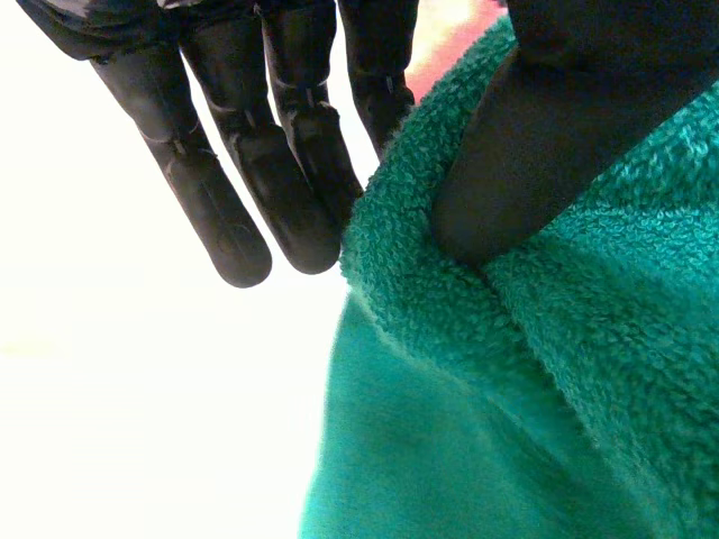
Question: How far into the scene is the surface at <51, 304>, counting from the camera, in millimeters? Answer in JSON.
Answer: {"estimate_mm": 524}

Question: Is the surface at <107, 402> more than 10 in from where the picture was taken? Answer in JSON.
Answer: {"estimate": true}

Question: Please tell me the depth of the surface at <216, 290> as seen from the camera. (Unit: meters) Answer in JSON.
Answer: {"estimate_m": 0.524}

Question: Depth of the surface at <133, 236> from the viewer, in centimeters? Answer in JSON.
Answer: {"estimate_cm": 60.1}

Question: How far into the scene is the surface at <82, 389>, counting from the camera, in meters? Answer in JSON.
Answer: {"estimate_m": 0.532}

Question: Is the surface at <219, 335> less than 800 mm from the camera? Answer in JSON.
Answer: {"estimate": true}

